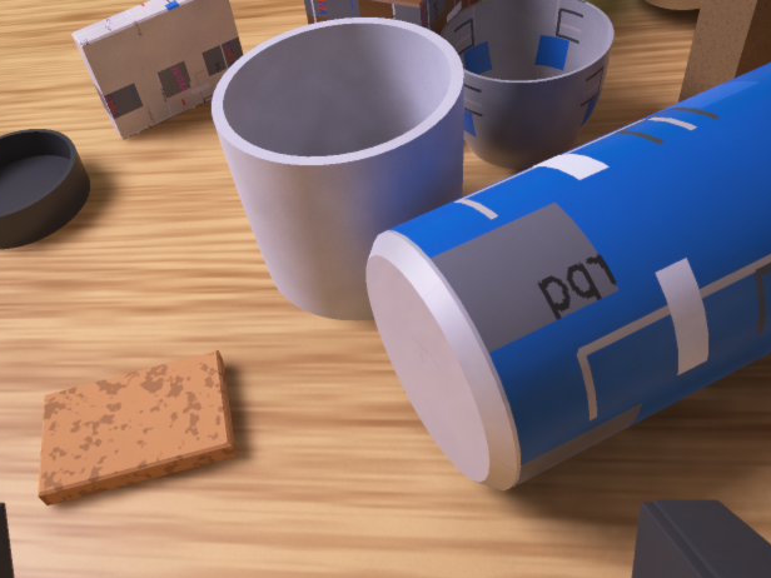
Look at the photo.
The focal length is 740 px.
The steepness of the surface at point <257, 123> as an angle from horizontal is 89 degrees.
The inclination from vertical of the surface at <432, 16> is 0 degrees.
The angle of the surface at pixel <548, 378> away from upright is 37 degrees.
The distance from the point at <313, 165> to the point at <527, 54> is 137mm.
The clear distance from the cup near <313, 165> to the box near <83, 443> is 29mm.
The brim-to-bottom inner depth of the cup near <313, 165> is 56mm.
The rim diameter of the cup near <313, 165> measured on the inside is 63mm.
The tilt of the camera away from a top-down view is 42 degrees.
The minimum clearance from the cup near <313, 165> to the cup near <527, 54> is 15mm.
